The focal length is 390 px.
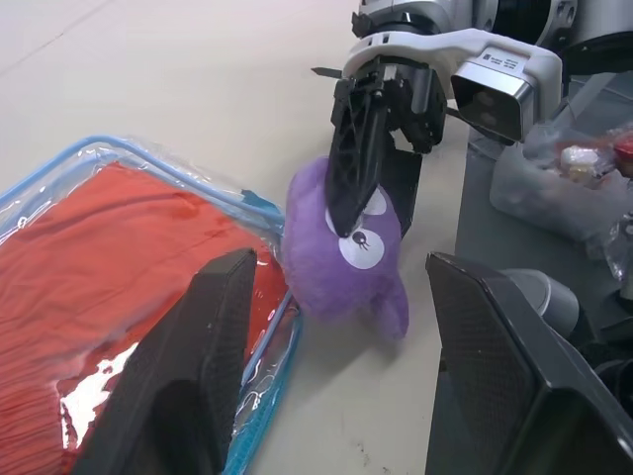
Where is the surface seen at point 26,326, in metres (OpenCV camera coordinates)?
(-0.154, 0.046, 0.201)

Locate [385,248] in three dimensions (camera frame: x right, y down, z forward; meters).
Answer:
(0.033, 0.005, 0.192)

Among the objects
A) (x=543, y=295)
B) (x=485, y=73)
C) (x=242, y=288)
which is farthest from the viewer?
(x=543, y=295)

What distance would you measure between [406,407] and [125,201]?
22.1 centimetres

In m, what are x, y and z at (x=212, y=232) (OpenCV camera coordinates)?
(-0.069, -0.005, 0.253)

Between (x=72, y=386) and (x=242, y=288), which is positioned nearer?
(x=242, y=288)

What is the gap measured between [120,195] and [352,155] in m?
0.17

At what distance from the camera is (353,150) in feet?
0.65

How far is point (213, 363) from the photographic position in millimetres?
64

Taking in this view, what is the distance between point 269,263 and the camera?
24.6cm

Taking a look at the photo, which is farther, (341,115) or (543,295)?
(543,295)

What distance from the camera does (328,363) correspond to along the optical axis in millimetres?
228

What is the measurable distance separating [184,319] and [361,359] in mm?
180

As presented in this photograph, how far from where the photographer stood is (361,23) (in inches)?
9.17

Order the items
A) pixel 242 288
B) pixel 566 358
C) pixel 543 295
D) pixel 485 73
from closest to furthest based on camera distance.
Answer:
1. pixel 566 358
2. pixel 242 288
3. pixel 485 73
4. pixel 543 295

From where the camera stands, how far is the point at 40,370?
0.19 metres

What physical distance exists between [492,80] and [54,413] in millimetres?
260

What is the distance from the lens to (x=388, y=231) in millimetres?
194

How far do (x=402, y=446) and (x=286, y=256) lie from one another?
4.82 inches

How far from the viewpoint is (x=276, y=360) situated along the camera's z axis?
0.726 ft

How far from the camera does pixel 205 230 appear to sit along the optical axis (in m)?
0.25

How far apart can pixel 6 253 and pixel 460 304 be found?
26.2cm

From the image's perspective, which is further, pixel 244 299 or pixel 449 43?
pixel 449 43
